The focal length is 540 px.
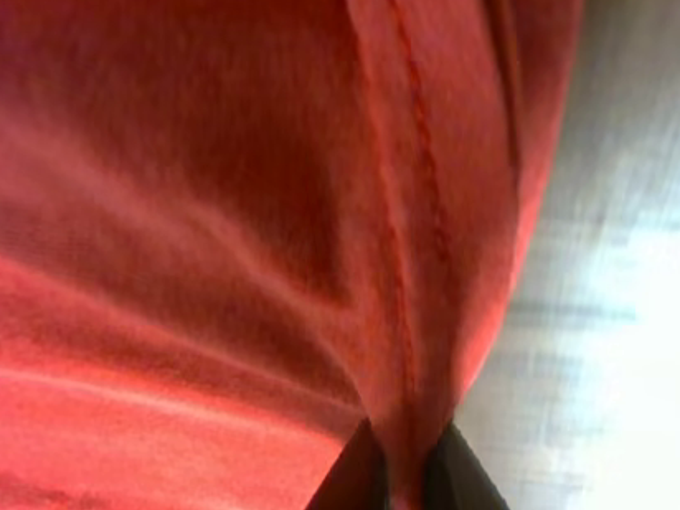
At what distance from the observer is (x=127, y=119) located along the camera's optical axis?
0.07 m

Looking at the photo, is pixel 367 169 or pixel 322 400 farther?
pixel 322 400

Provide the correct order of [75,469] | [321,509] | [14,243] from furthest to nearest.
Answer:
[75,469] → [14,243] → [321,509]

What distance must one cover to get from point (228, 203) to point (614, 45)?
5.0 centimetres

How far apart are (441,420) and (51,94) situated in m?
0.07

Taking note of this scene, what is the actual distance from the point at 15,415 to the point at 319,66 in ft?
0.34

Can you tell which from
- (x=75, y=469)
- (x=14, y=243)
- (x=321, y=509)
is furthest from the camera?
(x=75, y=469)

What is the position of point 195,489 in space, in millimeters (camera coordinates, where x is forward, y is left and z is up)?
(124, 32, -52)

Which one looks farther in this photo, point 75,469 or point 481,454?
point 75,469

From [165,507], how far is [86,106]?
0.10m

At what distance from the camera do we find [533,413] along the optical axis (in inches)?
3.45

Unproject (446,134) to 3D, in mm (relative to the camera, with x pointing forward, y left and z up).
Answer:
(60, -12, 14)

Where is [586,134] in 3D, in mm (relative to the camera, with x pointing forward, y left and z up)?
(58, -28, 14)

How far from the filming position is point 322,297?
0.254ft

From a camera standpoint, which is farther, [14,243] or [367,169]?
[14,243]

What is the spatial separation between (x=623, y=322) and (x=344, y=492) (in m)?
0.04

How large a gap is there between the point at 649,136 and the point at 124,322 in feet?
0.27

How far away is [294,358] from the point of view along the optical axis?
8.8 cm

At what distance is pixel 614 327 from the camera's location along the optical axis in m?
0.07

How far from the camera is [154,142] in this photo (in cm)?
7.1

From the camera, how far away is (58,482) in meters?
0.14

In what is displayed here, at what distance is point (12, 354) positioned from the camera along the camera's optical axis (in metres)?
0.10

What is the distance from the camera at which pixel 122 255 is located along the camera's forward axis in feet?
0.28
